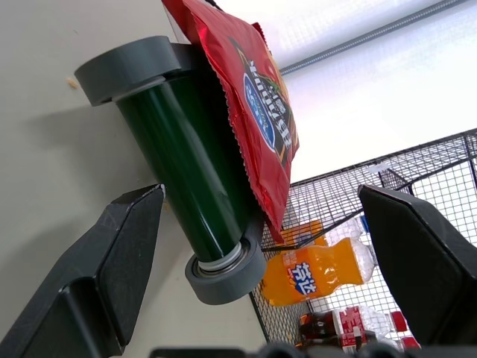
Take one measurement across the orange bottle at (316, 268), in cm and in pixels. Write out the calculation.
Physical span ≈ 5.9 cm
Opposite edges: (312, 246), (322, 296)
Apparent span = sqrt((322 - 312)^2 + (296 - 246)^2) = 51 px
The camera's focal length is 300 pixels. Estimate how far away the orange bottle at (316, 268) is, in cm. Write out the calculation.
Depth = focal length * physical span / apparent span = 300 * 5.9 / 51 = 34.7 cm
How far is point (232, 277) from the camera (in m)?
0.14
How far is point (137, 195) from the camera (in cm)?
9.0
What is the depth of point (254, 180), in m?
0.14
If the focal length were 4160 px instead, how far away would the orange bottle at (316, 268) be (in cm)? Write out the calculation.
Depth = focal length * physical span / apparent span = 4160 * 5.9 / 51 = 481.3 cm
